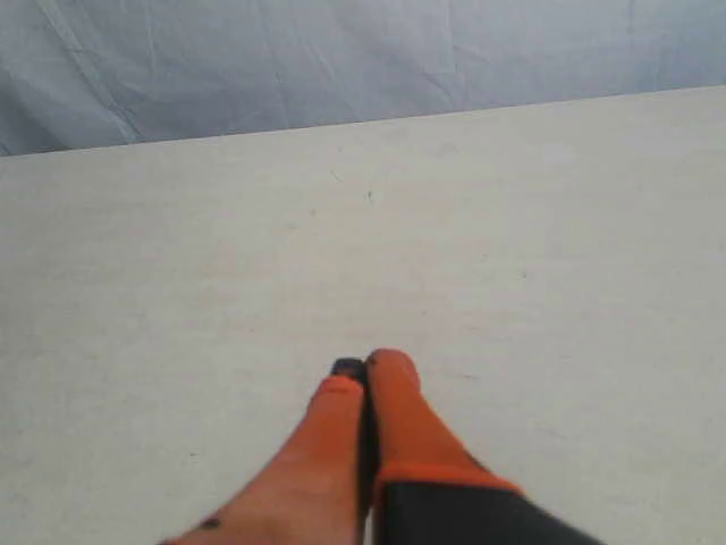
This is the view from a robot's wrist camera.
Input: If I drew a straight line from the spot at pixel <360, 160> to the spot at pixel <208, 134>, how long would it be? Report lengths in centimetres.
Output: 24.9
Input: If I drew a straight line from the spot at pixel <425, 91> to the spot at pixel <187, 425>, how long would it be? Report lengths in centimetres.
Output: 41.1
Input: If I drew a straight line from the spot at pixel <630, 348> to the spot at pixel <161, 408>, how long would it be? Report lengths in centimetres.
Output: 24.6
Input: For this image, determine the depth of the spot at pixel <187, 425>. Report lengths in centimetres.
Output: 29.4
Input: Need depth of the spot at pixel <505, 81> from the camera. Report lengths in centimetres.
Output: 55.9
